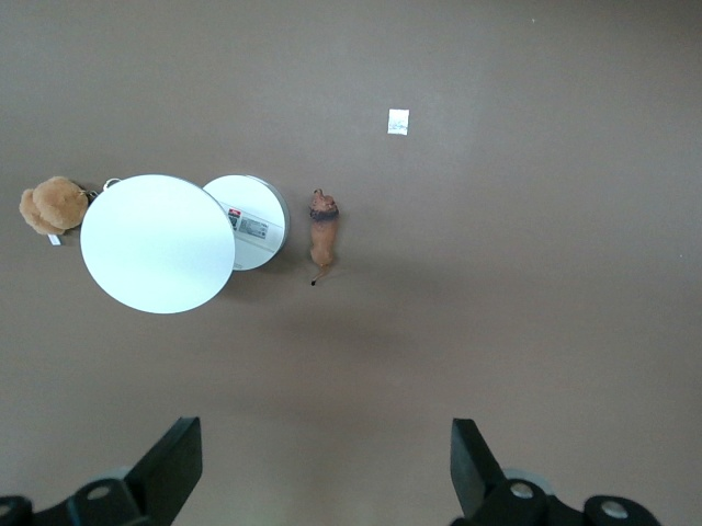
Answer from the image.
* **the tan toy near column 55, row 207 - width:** 8 cm
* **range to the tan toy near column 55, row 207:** 51 cm
